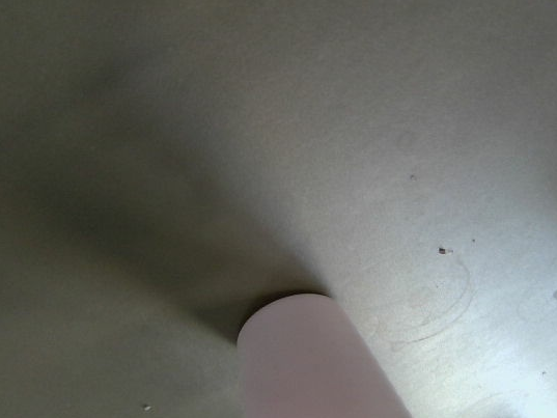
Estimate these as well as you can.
Please tell me the depth of the surface at [409, 395] as seen from the camera.

331 mm.

What's the spatial distance between the surface at [393, 375] and the surface at [331, 417]?

149 mm.

Between the surface at [104, 299] and the surface at [393, 375], how much farther out is the latter?

107 mm.

Find the depth of the surface at [271, 400].

185 mm.

What's the extra depth of the surface at [92, 407] beyond the surface at [114, 243]?

64 mm.

What's the camera depth reading for the surface at [331, 417]?

170 mm.

